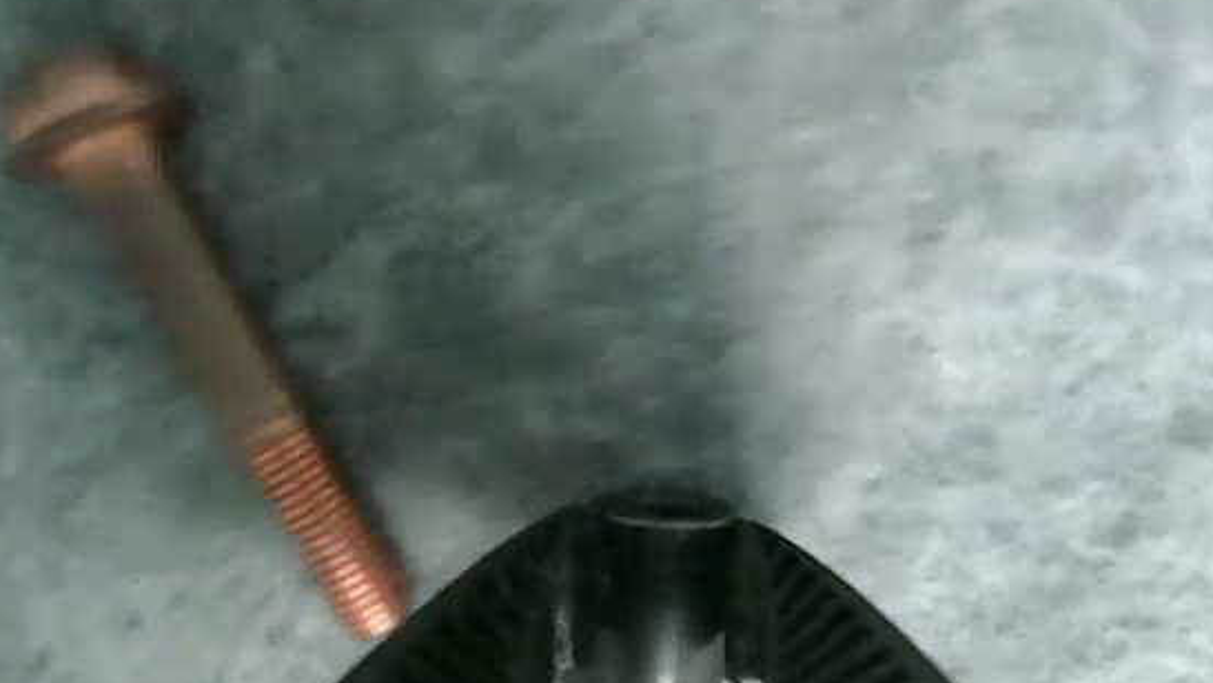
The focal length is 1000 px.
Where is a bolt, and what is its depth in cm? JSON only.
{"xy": [200, 347], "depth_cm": 11.4}
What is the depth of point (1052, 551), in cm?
12.6
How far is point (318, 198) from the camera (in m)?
0.12
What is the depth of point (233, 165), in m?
0.12
